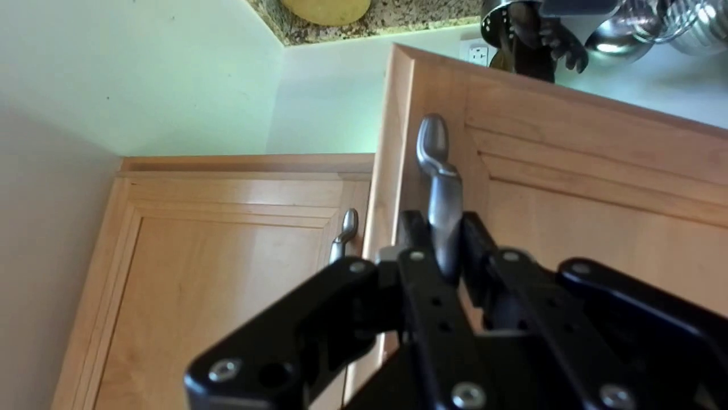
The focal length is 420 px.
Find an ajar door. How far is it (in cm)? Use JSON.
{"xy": [591, 199], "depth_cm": 20.5}
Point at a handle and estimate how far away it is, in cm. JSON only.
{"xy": [445, 199], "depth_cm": 15.7}
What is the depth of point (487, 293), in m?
0.14
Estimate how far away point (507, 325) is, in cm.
11.6
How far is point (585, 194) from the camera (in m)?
0.20
